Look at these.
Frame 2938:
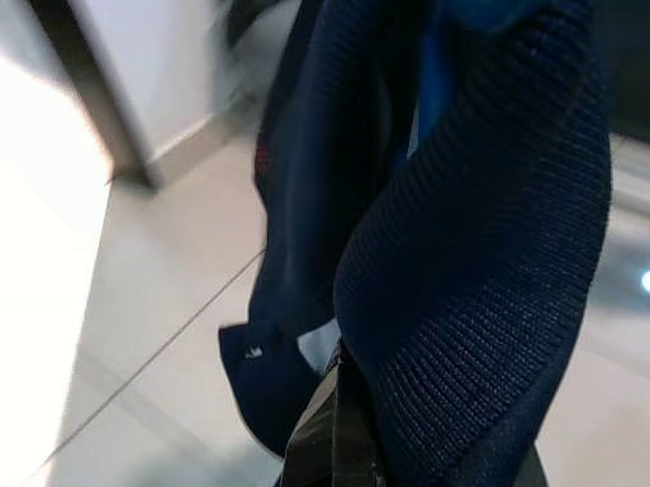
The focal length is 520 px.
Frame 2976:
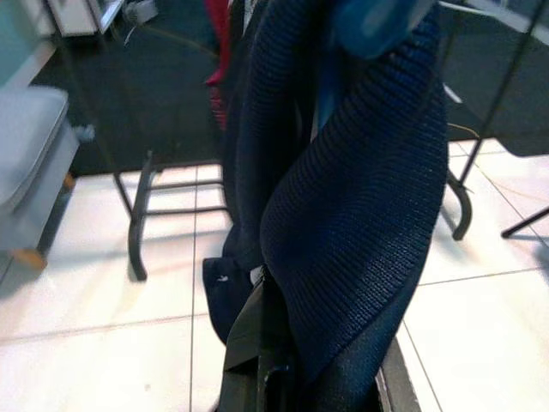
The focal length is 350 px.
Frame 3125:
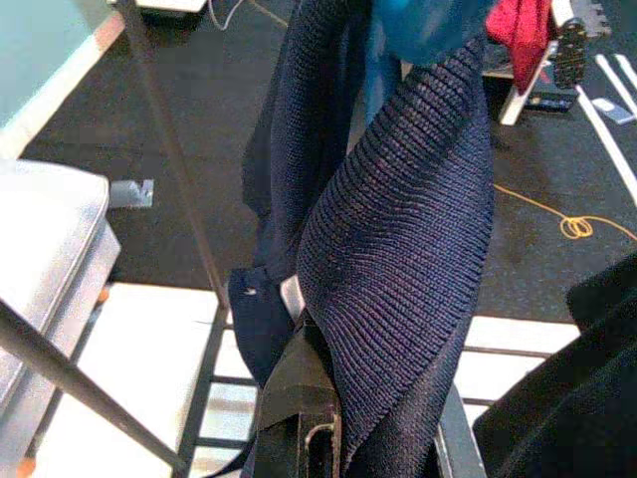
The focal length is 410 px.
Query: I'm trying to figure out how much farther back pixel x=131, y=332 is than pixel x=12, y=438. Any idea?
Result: 28.4 cm
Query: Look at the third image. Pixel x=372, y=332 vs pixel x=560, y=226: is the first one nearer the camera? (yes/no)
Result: yes
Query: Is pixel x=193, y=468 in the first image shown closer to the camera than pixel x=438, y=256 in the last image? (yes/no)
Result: no
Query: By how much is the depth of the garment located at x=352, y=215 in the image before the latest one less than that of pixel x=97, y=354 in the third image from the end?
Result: 90.7 cm
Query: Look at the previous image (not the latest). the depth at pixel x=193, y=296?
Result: 94.8 cm
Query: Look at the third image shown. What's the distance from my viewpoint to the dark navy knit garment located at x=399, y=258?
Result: 6.3 cm
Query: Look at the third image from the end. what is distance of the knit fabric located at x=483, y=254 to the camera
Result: 5.8 cm
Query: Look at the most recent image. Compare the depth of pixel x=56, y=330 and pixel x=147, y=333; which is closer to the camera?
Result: pixel x=56, y=330
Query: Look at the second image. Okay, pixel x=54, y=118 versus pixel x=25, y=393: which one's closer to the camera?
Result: pixel x=25, y=393
